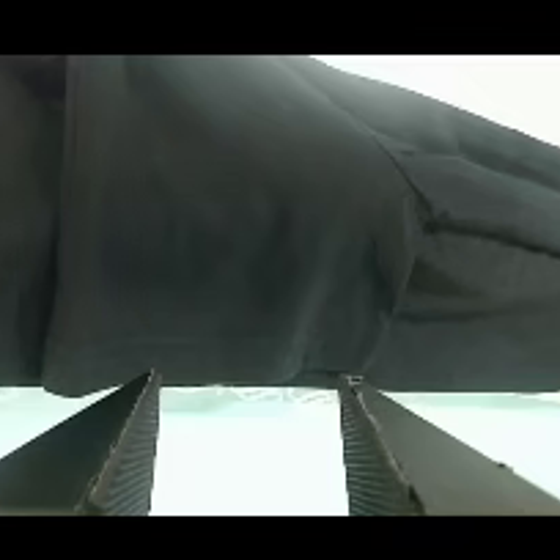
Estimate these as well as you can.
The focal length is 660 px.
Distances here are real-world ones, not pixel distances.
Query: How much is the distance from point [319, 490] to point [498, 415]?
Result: 14.3 cm
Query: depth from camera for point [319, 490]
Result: 33.8 cm
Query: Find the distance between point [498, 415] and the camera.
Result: 41.7 cm
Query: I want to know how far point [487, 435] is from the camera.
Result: 41.2 cm
